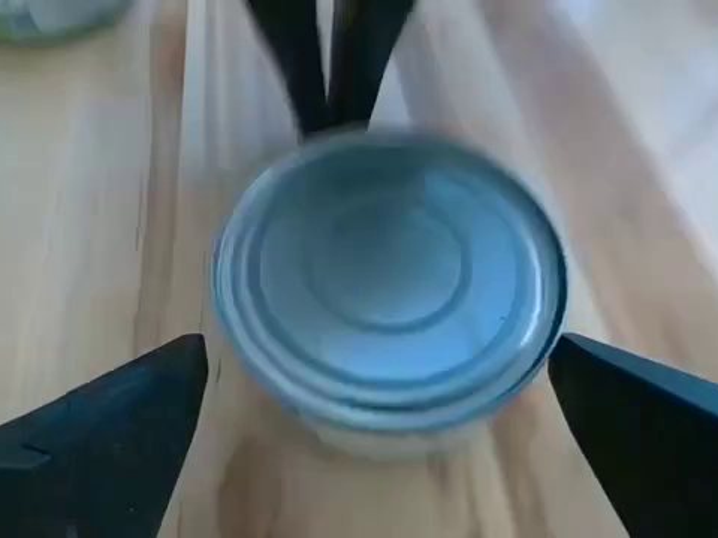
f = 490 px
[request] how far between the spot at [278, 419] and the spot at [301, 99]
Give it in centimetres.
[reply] 9.0cm
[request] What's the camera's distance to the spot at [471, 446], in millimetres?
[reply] 132mm
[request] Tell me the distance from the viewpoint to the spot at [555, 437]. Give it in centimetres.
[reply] 13.4cm
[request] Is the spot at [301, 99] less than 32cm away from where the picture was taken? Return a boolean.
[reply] true
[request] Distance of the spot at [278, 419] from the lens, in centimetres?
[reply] 13.2cm
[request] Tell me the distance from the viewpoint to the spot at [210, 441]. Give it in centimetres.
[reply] 12.8cm
